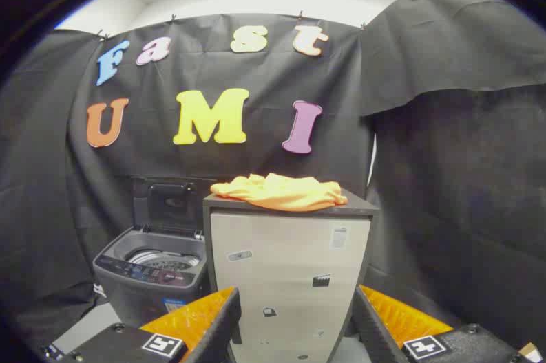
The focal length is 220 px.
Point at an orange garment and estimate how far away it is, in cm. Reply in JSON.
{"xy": [280, 191], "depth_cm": 44.8}
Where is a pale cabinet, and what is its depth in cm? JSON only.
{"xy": [289, 284], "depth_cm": 48.5}
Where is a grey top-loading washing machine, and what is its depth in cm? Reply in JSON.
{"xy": [148, 277], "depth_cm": 42.5}
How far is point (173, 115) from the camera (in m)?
0.866
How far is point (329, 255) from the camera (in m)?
0.479
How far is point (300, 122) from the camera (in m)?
1.004
